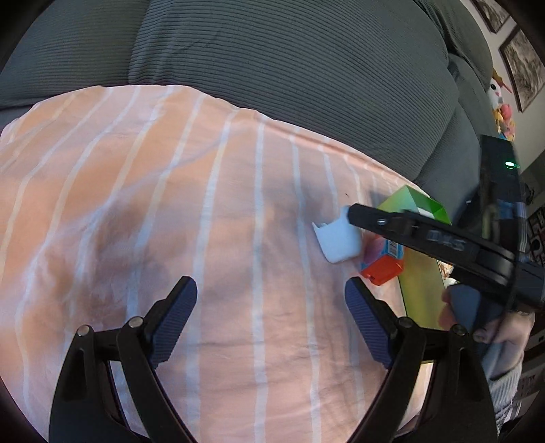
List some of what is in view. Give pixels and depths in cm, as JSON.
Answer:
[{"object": "green box", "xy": [414, 204], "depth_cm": 24.7}]

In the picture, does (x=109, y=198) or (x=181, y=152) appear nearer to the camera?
(x=109, y=198)

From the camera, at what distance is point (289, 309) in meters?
0.182

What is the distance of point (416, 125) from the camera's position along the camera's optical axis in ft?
1.034

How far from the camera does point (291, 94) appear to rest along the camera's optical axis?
266mm

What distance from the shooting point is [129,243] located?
0.470ft

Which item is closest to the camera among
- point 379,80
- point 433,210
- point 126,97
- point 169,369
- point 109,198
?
point 169,369

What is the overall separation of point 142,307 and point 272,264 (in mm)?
125

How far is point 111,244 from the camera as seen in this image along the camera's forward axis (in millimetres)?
132

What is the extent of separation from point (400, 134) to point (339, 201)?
214mm

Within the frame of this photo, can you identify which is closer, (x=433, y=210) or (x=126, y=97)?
(x=126, y=97)

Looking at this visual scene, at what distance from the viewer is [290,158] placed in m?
0.290

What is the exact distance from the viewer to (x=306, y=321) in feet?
0.596

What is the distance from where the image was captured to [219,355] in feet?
0.444

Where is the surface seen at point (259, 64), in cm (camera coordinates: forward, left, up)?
(23.1, 1.8, 22.1)

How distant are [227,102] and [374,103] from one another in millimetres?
238

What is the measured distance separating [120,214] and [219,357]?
0.472ft

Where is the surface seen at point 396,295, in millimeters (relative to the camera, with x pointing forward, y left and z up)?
(245, -175, -102)
